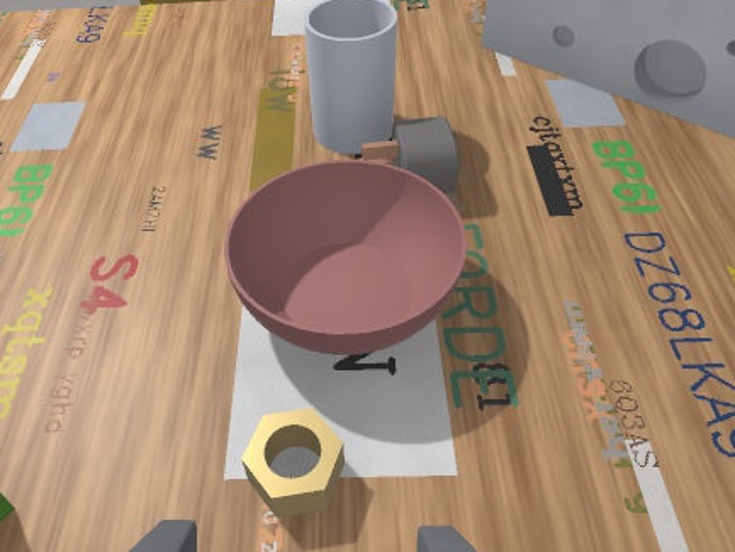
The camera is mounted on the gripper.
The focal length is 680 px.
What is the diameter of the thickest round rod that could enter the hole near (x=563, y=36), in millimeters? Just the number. 14
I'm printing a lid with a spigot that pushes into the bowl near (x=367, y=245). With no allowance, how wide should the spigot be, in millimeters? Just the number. 99
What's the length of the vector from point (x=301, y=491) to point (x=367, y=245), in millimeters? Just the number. 133
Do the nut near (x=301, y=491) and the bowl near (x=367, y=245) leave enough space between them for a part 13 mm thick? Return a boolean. True
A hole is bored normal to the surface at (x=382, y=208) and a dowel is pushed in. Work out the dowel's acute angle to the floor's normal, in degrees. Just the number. 58
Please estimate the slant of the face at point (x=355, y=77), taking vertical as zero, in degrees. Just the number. 0
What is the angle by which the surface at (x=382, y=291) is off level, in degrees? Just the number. 0
